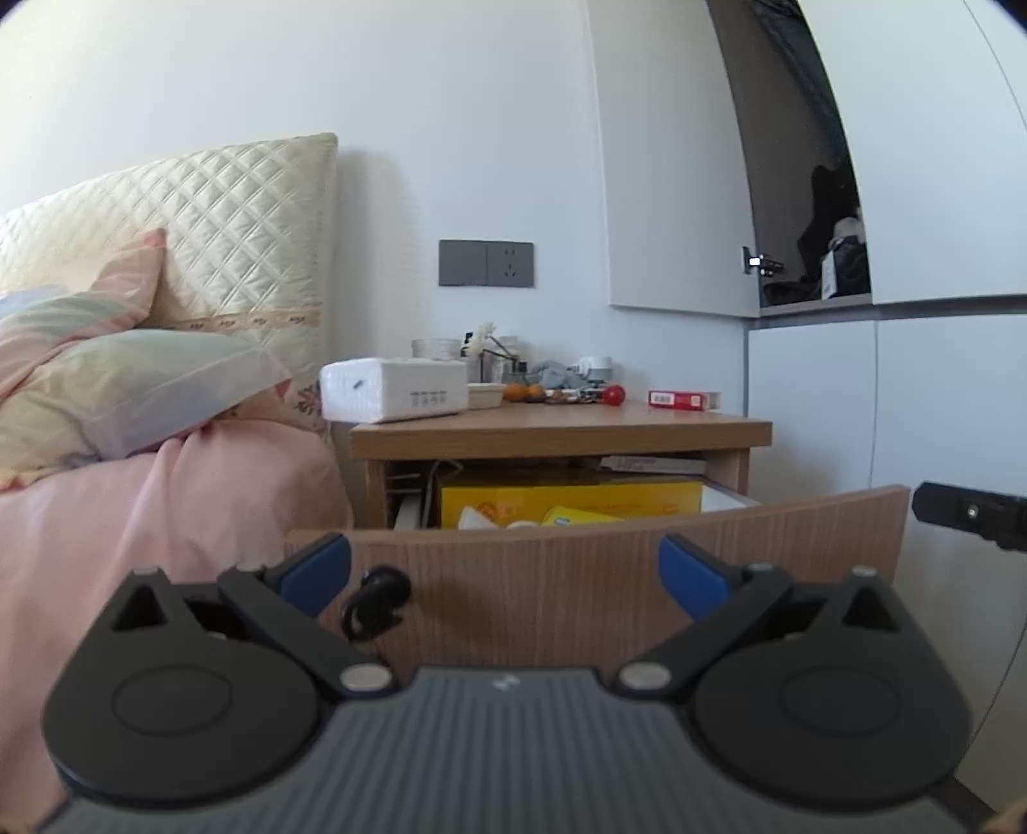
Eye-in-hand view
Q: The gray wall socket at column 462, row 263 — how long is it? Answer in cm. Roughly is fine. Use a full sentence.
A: The longest side of the gray wall socket at column 462, row 263 is approximately 17 cm.
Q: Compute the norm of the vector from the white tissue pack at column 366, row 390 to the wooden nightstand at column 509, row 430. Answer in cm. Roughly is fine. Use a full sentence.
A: The distance from the white tissue pack at column 366, row 390 to the wooden nightstand at column 509, row 430 is 14 cm.
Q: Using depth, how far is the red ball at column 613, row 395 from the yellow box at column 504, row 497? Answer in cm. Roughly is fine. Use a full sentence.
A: The straight-line distance between the red ball at column 613, row 395 and the yellow box at column 504, row 497 is 29 cm.
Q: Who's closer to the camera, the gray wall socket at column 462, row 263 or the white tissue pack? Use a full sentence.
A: Looking at the gray wall socket at column 462, row 263 and the white tissue pack, what sits nearer the lens is the white tissue pack.
